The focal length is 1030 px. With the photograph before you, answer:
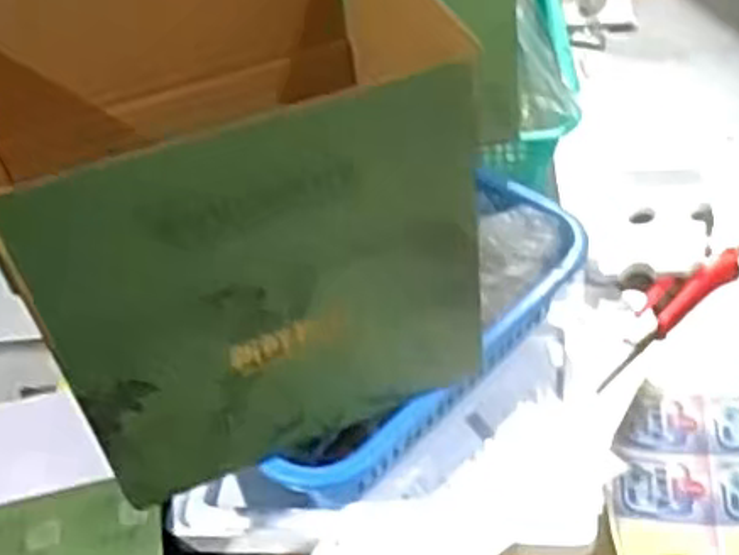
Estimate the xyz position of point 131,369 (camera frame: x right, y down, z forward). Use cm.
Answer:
(-12.0, 4.9, 55.0)

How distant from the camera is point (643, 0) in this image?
45.11 inches

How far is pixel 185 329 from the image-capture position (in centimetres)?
54.9

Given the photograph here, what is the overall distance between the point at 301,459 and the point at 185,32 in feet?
0.897

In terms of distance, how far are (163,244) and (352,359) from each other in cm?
15.6

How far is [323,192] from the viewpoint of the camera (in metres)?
0.534

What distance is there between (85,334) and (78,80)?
0.625 ft

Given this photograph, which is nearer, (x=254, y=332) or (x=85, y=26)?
(x=254, y=332)

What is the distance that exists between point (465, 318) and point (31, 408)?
389mm

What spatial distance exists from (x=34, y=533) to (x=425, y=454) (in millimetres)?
265

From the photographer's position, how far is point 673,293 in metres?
0.841

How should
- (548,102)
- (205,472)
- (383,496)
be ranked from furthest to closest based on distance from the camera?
1. (548,102)
2. (383,496)
3. (205,472)

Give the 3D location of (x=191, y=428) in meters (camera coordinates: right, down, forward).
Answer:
(-0.098, 0.087, 0.596)

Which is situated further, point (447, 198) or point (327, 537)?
point (327, 537)

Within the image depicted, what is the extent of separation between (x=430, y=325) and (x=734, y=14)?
1014 millimetres

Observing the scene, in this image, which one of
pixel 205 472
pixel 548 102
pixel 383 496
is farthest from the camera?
pixel 548 102

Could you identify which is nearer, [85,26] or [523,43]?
[85,26]

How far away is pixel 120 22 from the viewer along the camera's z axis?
642mm

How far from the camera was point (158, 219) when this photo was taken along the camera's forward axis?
19.70 inches

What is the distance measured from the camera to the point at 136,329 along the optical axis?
0.535m

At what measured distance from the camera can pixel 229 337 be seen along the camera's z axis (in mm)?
567

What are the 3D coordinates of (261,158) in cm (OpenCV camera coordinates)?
(-4.9, -5.6, 50.8)

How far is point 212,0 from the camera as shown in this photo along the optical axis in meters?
0.655
